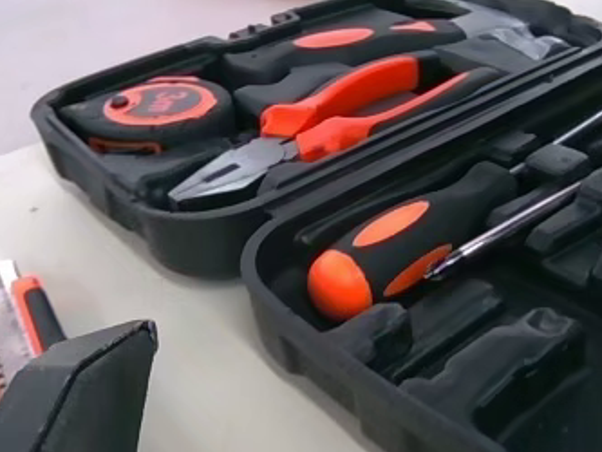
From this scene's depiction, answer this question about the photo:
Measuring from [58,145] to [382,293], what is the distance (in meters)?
0.142

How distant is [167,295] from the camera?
237 millimetres

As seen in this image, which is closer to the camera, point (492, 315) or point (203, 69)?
point (492, 315)

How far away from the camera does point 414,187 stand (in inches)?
9.51

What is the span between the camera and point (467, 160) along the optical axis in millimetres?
255

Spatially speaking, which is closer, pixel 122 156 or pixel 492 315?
pixel 492 315

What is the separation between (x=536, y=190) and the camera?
239mm

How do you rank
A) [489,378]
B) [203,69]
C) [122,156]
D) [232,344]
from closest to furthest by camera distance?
[489,378] < [232,344] < [122,156] < [203,69]

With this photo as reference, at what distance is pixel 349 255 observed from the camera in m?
0.203

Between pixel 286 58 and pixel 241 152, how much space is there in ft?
0.272

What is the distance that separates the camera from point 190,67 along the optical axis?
0.342 m

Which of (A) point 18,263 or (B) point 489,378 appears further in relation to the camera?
(A) point 18,263

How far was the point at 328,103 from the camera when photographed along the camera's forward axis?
29.1 cm

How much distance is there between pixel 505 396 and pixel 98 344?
4.23 inches

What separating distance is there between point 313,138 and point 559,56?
12.4 centimetres

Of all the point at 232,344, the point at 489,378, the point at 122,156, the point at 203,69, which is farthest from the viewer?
the point at 203,69

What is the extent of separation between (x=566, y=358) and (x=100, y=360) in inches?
5.19

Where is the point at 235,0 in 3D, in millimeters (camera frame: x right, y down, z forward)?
(-44, -155, 520)

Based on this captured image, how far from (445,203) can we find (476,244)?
0.016 meters

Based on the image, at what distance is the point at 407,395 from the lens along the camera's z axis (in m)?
0.153

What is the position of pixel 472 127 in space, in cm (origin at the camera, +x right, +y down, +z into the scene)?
(6.2, -3.5, 25.9)

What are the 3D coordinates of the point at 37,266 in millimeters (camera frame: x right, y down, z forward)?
(-93, 15, 258)

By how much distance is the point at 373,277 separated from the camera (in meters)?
0.202
